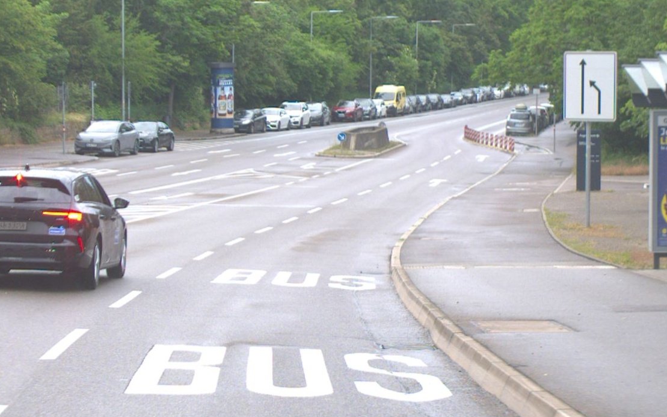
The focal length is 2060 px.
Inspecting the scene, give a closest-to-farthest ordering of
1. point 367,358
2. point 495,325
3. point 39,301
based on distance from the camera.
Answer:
point 367,358
point 495,325
point 39,301

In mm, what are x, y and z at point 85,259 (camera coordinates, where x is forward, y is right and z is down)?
(23438, -2831, 575)

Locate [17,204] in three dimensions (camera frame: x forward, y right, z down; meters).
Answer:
(23.14, -3.57, -0.04)

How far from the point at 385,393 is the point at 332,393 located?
0.42 meters

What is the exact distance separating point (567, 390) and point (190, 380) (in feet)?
9.58

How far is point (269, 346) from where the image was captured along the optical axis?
17.4 meters

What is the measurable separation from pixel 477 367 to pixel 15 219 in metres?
8.54

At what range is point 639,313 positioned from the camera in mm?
19284

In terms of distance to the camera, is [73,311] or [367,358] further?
[73,311]

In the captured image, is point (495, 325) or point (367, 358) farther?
point (495, 325)

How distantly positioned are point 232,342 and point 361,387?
341cm

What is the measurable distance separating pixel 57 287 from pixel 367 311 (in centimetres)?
388

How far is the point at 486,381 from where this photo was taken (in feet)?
49.5

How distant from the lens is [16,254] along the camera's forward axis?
23.1 metres

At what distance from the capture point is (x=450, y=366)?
16.4m

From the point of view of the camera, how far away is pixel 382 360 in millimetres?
16657

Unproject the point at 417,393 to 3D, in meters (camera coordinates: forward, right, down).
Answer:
(14.15, 0.57, 1.26)

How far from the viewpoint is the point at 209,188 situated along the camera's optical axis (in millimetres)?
66006

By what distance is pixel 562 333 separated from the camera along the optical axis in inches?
682

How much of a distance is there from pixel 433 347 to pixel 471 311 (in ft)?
4.50

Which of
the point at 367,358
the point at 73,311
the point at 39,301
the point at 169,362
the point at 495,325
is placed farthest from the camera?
the point at 39,301

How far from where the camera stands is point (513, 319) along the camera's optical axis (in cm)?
1910
